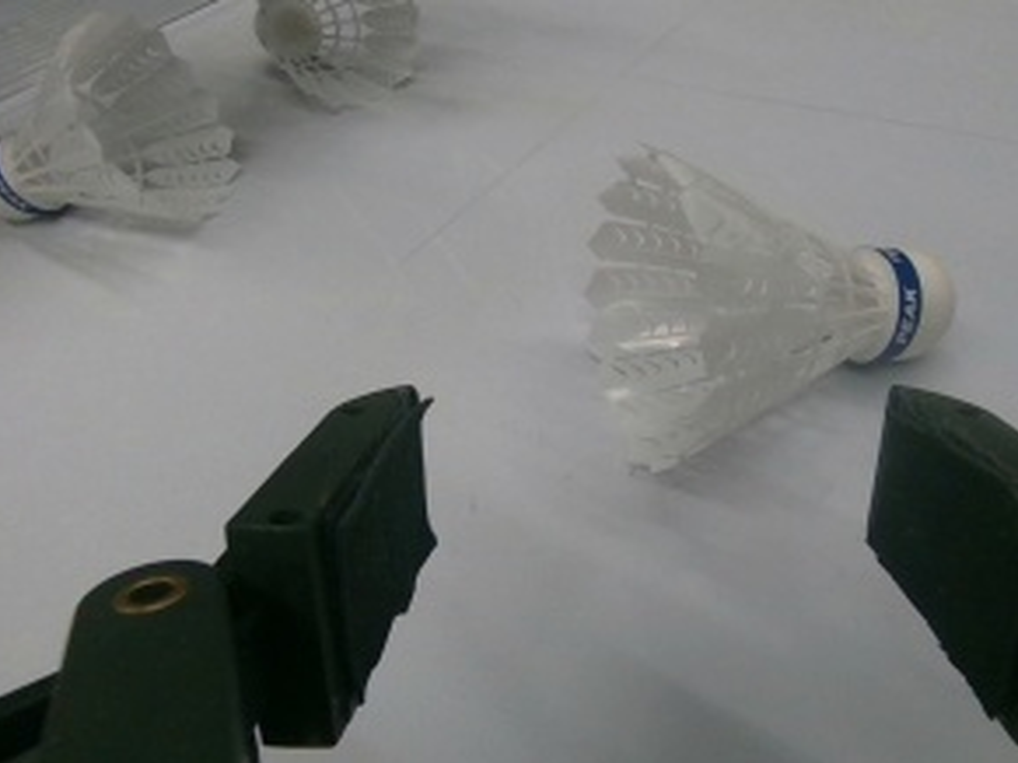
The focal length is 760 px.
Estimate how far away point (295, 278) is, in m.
0.224
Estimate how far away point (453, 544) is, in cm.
15.6
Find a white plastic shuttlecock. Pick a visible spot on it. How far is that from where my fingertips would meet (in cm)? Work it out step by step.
Where the fingertips would meet: at (649, 478), depth ≈ 11.2 cm
White plastic shuttlecock: at (736, 306), depth ≈ 13.7 cm
Forward = object depth − fingertip depth = 13.7 − 11.2 = 2.5 cm
Right of the fingertips ≈ 1.8 cm
Down from the fingertips ≈ -2.9 cm
Straight-line distance = √(forward² + right² + down²) = √(2.5² + 1.8² + (-2.9)²) = 4.2 cm
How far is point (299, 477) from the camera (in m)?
0.078
